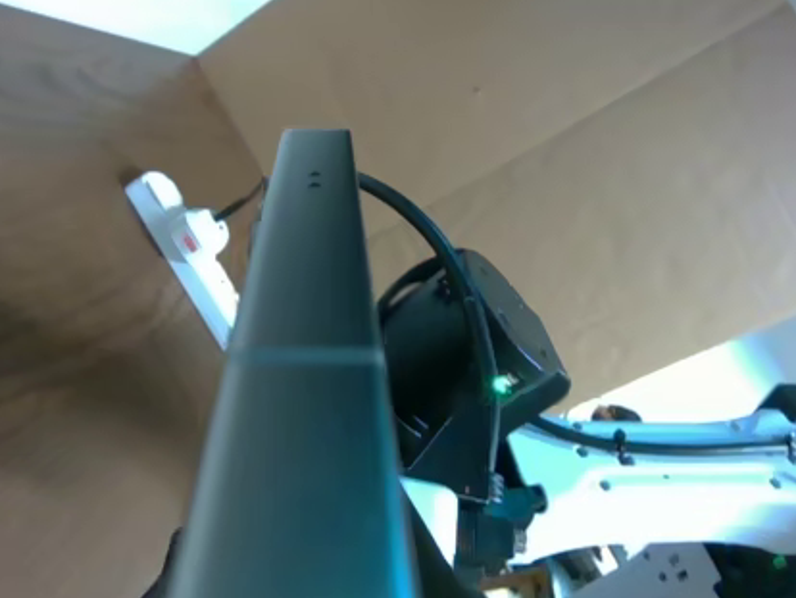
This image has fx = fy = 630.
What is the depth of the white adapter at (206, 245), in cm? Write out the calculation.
True span ≈ 7.0 cm
Endpoints: (171, 268), (228, 232)
Span in pixels = sqrt((228 - 171)^2 + (268 - 232)^2) = 67 px
Depth = focal length * true span / span in pixels = 630 * 7.0 / 67 = 65.8 cm
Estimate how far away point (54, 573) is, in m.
0.361
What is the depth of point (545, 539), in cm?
27.9
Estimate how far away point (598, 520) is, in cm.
28.9
